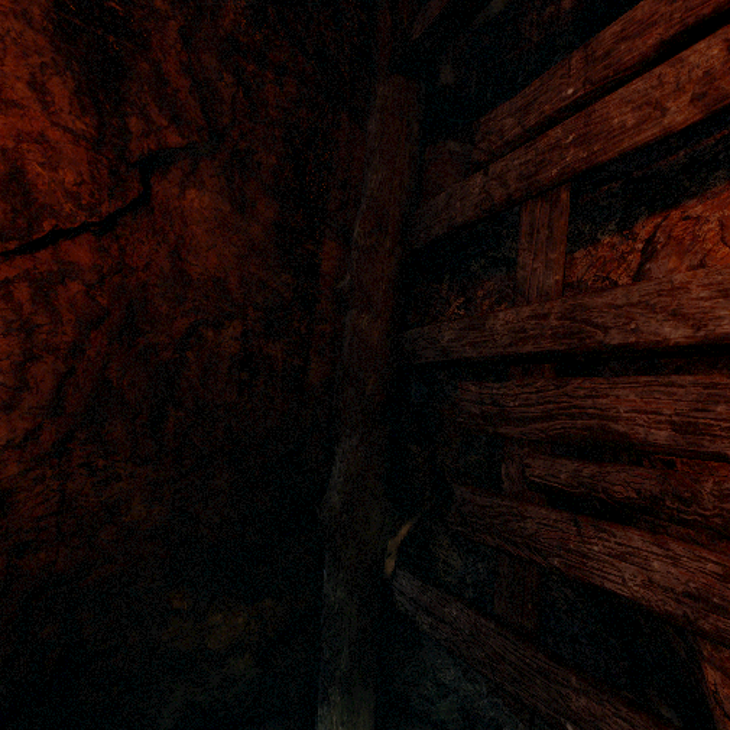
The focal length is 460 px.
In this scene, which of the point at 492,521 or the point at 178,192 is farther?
the point at 178,192

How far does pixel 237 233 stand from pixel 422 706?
10.3 feet

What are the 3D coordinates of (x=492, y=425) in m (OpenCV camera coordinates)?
(0.57, 0.27, 2.00)

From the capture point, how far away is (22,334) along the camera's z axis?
2.07 metres

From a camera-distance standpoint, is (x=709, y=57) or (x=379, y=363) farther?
(x=379, y=363)

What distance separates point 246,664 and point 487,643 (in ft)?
5.32

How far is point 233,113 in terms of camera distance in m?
2.85

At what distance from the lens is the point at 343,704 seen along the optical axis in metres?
2.48

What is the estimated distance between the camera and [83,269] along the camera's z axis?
225 cm

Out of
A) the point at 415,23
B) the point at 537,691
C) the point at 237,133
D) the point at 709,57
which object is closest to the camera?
the point at 709,57

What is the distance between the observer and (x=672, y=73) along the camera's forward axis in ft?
4.82

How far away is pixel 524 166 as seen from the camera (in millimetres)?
2013

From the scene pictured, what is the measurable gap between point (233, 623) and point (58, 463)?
1.35 metres

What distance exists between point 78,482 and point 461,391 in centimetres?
189

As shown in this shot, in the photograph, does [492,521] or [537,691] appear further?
[492,521]

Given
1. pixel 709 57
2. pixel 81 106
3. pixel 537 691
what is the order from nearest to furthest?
pixel 709 57
pixel 537 691
pixel 81 106

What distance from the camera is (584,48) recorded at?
5.91 ft

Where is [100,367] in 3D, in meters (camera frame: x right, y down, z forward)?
(-1.26, 0.03, 2.31)

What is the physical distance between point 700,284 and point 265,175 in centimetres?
244

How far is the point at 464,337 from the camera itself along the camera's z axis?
2219 millimetres

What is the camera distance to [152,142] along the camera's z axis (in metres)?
2.58

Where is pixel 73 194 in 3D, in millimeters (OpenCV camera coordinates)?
(-1301, -754, 2233)

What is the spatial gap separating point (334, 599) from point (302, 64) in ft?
10.6
